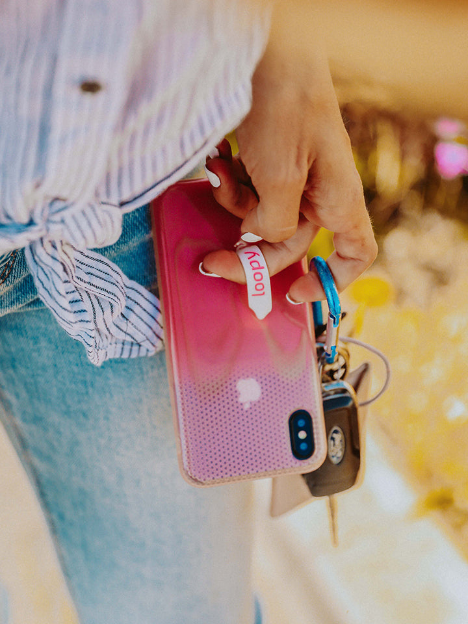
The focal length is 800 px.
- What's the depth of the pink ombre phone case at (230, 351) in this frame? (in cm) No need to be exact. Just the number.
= 38
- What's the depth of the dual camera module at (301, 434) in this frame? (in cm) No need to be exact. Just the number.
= 39
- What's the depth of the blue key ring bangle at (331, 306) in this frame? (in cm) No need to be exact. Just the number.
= 37
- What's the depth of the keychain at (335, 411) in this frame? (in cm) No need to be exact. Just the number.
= 41
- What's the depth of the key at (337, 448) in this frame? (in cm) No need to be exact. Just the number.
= 43
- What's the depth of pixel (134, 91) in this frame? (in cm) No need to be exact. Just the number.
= 29
